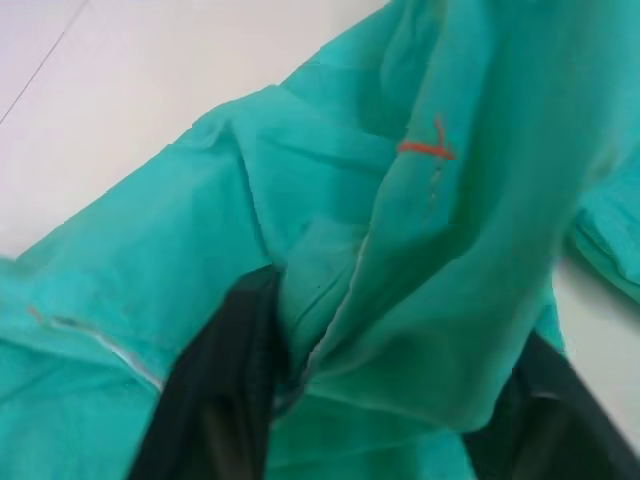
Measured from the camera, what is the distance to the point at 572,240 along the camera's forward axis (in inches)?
4.81

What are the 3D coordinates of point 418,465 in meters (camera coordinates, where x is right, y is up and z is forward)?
(0.020, -0.045, 0.078)

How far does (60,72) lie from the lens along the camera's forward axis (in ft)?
0.730

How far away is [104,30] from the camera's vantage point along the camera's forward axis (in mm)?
242

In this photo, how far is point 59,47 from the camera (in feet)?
0.771

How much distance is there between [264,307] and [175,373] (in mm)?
18

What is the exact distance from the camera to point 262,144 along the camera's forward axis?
0.110m

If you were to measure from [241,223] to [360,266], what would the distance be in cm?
4.6

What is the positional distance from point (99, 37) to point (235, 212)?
20.8 centimetres

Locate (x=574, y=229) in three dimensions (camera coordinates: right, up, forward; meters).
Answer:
(0.077, 0.004, 0.119)

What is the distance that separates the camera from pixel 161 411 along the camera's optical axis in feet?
0.208

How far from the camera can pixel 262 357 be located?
0.070m

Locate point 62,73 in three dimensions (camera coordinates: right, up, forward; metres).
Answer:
(-0.147, 0.095, 0.222)

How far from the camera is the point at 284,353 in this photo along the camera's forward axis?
0.074 meters

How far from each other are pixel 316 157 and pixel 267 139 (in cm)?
1.5

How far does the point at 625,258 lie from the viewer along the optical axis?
0.361 ft
